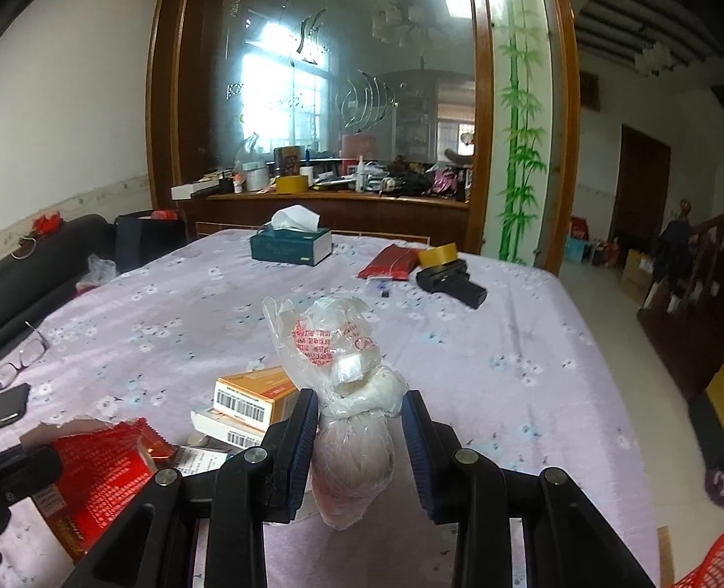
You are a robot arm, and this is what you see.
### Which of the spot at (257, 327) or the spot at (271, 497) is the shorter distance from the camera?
The closer one is the spot at (271, 497).

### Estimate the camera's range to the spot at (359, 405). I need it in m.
0.104 meters, roughly.

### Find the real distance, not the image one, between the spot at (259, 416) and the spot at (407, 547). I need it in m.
Just about 0.128 meters.

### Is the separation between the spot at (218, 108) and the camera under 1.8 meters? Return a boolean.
true

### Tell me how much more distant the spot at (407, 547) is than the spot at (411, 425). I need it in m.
Around 0.039 meters, I think.

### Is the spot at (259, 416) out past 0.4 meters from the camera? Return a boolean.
false

